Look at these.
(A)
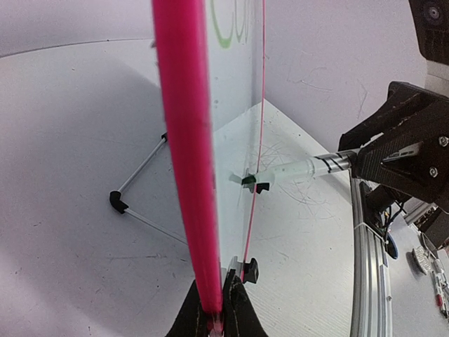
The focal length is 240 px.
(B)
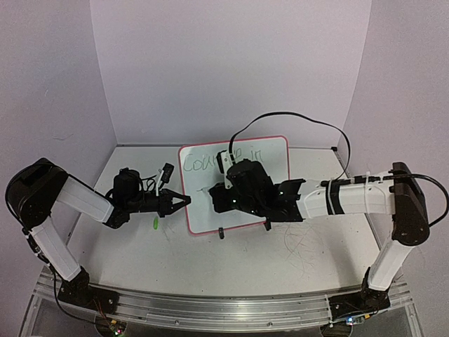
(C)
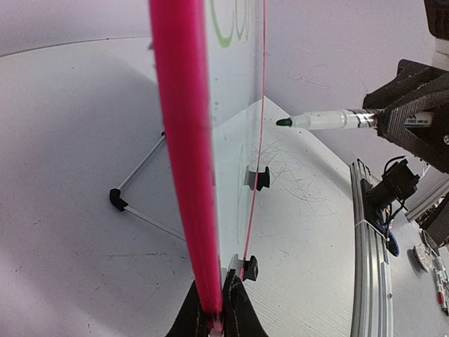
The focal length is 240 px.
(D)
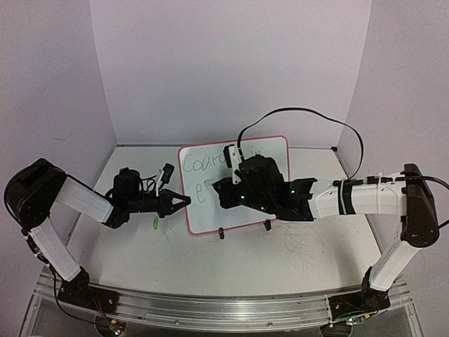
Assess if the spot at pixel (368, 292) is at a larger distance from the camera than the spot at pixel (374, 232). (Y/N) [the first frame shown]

N

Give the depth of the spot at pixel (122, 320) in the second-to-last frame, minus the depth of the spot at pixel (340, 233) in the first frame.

-25.1 cm

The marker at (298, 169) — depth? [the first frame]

11.2 cm

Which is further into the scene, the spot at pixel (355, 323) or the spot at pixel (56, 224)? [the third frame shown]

the spot at pixel (355, 323)

